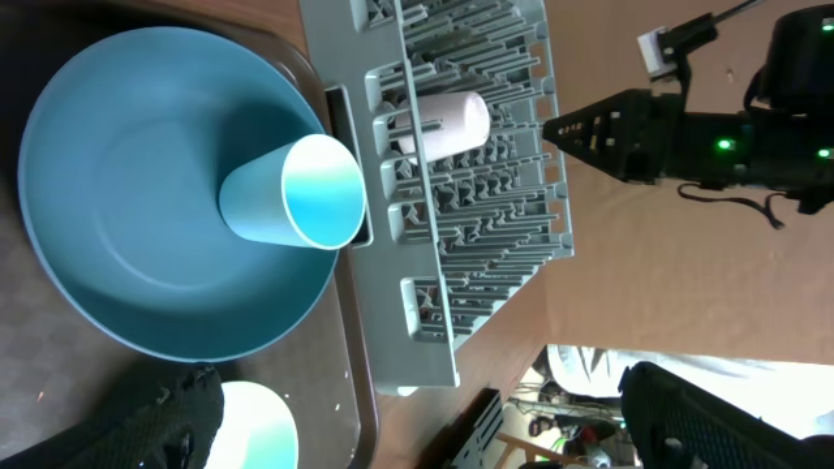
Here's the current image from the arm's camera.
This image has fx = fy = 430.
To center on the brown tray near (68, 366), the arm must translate left.
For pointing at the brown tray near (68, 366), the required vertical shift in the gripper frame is down.
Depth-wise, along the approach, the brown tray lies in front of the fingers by 103 mm.
